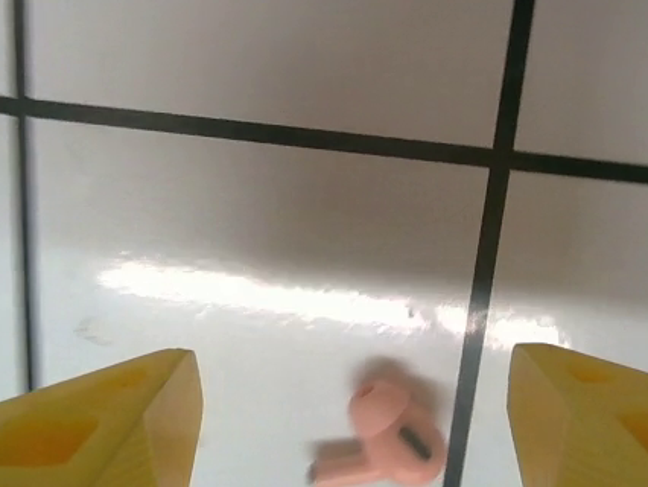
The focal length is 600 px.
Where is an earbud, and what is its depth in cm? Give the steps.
Pixel: (403, 445)
Edges: (374, 381), (378, 480)
Span in pixels = √((378 − 374)² + (480 − 381)²) = 99 px
Physical span ≈ 2.2 cm
Depth = focal length × physical span ÷ span in pixels = 600 × 2.2 ÷ 99 = 13.3 cm
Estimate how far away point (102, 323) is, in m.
0.135
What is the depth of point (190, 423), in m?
0.090
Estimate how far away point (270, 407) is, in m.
0.135
